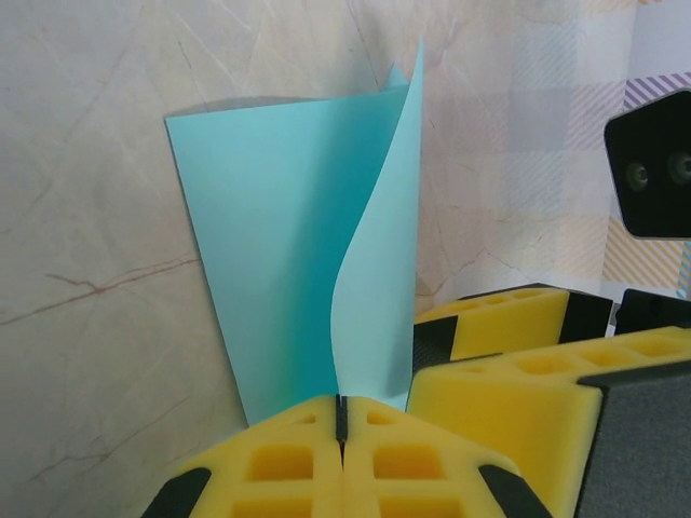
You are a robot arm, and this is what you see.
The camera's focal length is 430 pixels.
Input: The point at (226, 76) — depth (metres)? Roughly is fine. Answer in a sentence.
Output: I'd say 0.08 m.
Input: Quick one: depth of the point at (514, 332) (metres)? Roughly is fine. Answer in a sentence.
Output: It's roughly 0.14 m from the lens.
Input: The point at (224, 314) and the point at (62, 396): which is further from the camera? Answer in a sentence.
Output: That's the point at (224, 314).
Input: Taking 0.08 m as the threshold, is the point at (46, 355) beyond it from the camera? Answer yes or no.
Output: No.
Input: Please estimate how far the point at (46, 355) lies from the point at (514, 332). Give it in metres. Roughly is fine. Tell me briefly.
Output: Approximately 0.13 m.
